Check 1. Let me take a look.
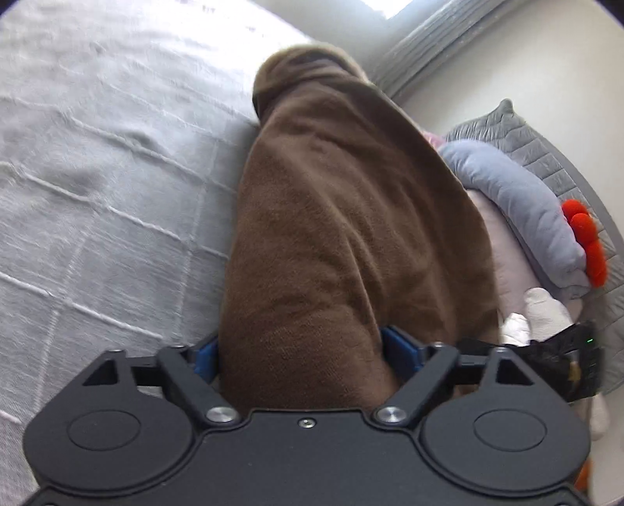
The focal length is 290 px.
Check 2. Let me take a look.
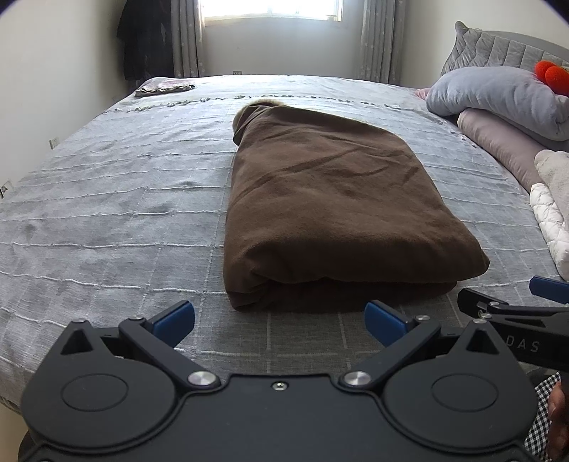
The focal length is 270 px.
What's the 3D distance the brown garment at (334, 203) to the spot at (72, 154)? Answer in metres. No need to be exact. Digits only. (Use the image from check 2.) 0.72
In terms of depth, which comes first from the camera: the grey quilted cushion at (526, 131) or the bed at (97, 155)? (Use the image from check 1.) bed
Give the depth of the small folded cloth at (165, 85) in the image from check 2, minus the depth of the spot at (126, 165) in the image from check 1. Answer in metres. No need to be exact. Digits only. 0.90
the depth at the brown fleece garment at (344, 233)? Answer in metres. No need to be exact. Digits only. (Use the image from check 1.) 0.15
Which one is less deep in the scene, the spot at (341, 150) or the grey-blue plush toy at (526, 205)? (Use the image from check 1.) spot at (341, 150)
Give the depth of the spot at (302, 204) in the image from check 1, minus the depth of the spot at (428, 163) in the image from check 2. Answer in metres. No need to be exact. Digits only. -0.37
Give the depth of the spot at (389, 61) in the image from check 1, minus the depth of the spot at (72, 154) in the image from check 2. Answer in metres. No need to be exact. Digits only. 1.30
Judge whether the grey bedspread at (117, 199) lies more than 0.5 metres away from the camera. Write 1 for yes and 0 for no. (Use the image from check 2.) 0
